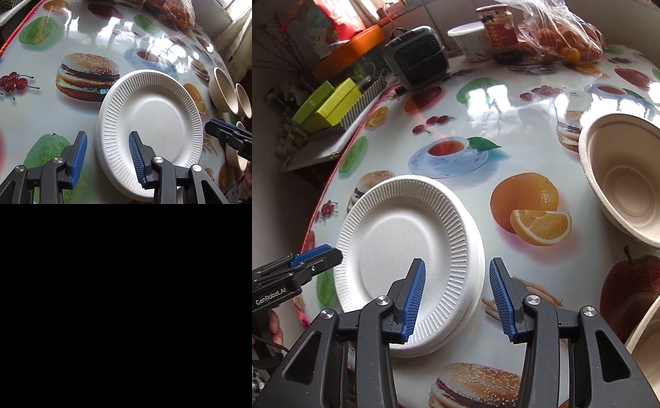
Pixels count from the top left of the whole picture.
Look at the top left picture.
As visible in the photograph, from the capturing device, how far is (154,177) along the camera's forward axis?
2.60 inches

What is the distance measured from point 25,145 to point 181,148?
0.692 ft

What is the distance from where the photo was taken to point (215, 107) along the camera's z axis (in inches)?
11.53

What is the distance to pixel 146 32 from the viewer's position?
295 millimetres

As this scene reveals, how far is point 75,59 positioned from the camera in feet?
0.605

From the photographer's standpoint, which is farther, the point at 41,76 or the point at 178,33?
the point at 178,33

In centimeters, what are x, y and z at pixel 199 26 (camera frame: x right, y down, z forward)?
(43.2, -41.7, 57.1)

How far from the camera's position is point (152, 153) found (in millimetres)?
88

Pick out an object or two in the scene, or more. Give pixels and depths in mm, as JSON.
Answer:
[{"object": "table", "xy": [39, 112], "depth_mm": 135}]

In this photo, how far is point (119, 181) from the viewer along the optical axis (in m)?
0.120

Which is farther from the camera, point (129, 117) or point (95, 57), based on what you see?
point (95, 57)

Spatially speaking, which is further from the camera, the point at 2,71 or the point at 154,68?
the point at 154,68

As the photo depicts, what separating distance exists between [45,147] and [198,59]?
17.44 inches

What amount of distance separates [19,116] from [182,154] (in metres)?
0.227

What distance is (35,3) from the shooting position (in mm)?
274

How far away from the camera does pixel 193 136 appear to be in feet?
0.630

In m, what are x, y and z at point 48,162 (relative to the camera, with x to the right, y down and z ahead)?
(-0.049, 0.040, 0.069)
